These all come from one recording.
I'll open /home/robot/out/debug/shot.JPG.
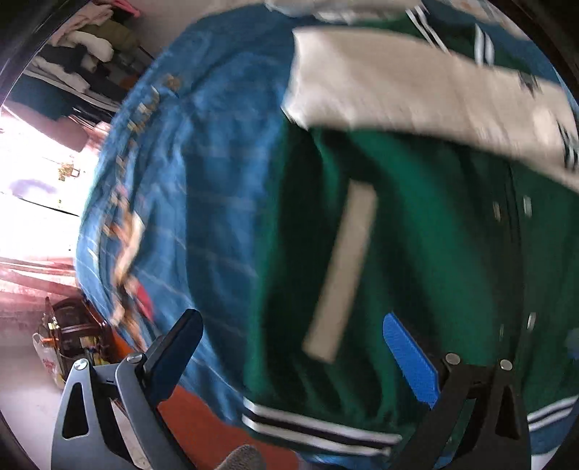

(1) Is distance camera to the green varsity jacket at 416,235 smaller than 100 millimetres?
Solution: no
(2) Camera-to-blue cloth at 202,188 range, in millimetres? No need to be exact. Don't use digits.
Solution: two hundred fifty-four millimetres
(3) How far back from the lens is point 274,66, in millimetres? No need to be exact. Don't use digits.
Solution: two hundred sixty-four millimetres
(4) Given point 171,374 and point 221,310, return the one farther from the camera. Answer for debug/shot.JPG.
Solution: point 221,310
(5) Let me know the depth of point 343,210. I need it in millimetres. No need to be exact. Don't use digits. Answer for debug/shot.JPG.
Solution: one hundred eighty-two millimetres
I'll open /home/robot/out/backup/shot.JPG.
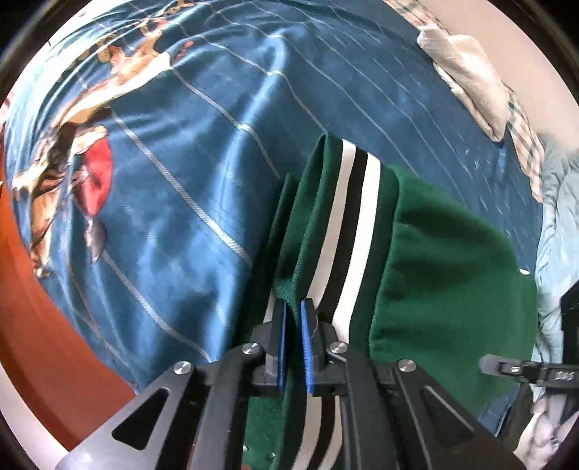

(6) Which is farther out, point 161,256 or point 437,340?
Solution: point 437,340
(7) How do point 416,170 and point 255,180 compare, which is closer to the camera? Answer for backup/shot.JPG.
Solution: point 255,180
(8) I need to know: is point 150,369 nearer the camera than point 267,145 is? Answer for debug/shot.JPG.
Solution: yes
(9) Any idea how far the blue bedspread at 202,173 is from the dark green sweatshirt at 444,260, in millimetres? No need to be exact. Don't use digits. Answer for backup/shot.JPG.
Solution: one hundred ninety-one millimetres
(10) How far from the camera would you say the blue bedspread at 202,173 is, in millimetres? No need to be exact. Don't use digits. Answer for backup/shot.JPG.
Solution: one hundred thirty millimetres
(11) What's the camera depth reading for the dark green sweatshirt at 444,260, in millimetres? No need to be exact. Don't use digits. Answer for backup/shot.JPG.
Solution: one hundred forty-six millimetres
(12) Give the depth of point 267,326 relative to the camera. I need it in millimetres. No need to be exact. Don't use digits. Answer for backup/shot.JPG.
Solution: ninety-five millimetres
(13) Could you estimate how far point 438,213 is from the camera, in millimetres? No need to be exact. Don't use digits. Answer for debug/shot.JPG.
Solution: one hundred fifty millimetres
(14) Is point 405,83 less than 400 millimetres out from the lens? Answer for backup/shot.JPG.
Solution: yes
